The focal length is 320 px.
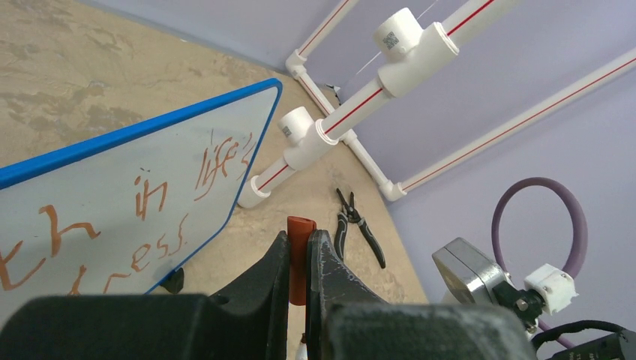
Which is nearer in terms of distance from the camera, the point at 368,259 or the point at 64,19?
the point at 64,19

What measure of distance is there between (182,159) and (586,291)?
67.3 centimetres

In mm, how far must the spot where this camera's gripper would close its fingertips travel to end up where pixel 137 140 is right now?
97

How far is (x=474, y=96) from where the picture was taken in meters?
0.677

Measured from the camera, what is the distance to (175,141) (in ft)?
0.626

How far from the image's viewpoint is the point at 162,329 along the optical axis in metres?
0.031

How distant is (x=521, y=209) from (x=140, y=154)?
65.9 cm

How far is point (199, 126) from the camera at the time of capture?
0.669ft

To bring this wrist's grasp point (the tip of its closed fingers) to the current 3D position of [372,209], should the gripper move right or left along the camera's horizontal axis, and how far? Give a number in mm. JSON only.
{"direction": "right", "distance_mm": 115}

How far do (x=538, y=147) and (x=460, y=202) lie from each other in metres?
0.181

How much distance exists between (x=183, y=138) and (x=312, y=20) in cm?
56.5

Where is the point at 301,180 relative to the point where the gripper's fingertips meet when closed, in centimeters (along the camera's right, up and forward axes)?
(-3.0, 2.9, 43.4)

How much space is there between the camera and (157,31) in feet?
1.683

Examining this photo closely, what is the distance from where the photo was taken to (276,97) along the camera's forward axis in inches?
11.24

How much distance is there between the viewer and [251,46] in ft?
2.186

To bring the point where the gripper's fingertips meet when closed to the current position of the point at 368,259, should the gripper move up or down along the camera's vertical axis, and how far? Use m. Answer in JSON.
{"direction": "down", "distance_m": 0.120}

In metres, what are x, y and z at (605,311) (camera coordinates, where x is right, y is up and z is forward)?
(0.471, -0.215, 0.532)

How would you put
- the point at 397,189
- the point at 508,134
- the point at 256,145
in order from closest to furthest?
1. the point at 256,145
2. the point at 508,134
3. the point at 397,189

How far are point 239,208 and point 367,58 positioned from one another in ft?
1.887

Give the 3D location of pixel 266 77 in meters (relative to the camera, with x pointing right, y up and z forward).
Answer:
(-0.117, 0.218, 0.668)

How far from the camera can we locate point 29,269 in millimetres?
152

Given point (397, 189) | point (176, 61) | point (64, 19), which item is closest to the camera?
point (64, 19)

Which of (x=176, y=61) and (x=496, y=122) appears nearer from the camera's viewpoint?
(x=176, y=61)

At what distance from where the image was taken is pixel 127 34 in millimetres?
466

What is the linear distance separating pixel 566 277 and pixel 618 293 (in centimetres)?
51.8

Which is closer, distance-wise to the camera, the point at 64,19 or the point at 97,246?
the point at 97,246

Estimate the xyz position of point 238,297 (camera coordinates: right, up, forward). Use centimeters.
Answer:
(-1.9, -2.6, 7.4)
